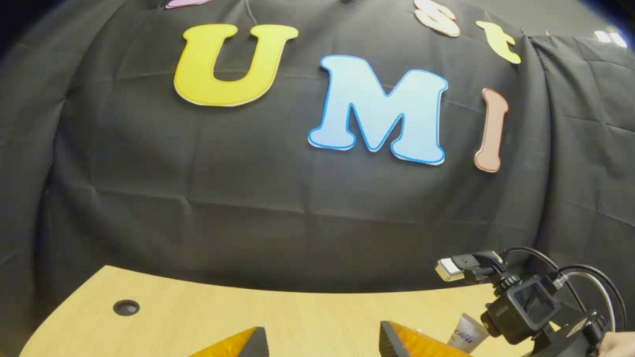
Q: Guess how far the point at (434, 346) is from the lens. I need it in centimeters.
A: Somewhere near 8.8 centimeters.
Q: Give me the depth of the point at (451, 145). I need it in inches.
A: 28.5 inches or so.
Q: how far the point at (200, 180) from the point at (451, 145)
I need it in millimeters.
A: Best guess: 766 millimeters.
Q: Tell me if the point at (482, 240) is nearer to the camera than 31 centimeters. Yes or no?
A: no
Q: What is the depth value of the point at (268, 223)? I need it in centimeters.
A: That's 66.6 centimeters.
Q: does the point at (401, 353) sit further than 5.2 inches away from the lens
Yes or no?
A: no
